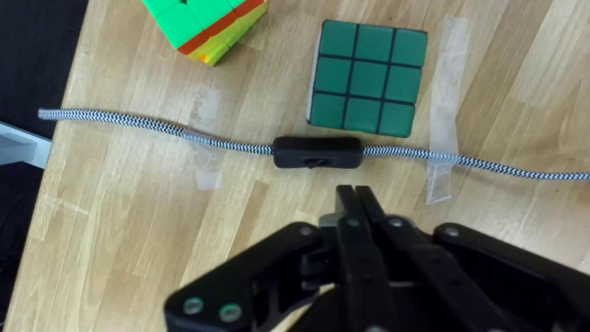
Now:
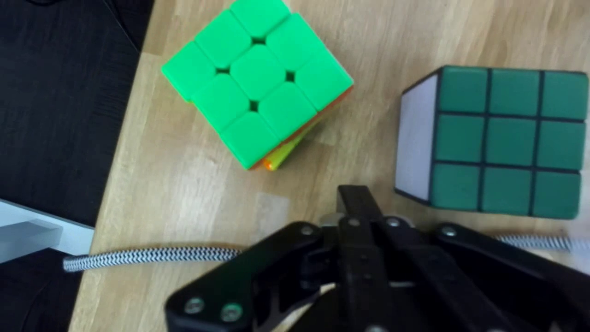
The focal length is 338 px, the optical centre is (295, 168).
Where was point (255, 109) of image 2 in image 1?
[184, 2]
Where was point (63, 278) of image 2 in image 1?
hidden
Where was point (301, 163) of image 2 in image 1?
[234, 63]
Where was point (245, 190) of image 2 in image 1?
[187, 82]
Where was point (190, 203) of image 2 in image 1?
[141, 89]
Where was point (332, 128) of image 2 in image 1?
[261, 36]
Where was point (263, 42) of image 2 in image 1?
out of view
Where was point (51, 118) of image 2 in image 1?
[21, 31]
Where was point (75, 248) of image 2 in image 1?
hidden
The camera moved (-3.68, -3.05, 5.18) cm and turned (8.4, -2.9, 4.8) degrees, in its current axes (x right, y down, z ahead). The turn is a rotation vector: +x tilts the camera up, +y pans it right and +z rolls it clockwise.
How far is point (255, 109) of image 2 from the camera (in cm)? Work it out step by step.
Same point in image 1: (184, 2)
Lens distortion: small
With the camera's turn undone = (184, 2) rotated by (-8.4, 2.9, -4.8) degrees = (198, 70)
Disparity in x = 198 - 255 = -57 px
Pixels from centre = 198 - 295 = -97 px
Depth = (focal length × move right - pixels from centre × move ahead) / disparity = (338 × (-3.68) - (-97) × 5.18) / (-57) = (-1243.84 - (-502.46)) / (-57) = -741.38 / (-57) = 13.0 cm
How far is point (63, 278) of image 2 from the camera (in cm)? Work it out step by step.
Same point in image 1: hidden, so can't triangulate
Estimated depth ≈ 93.3 cm
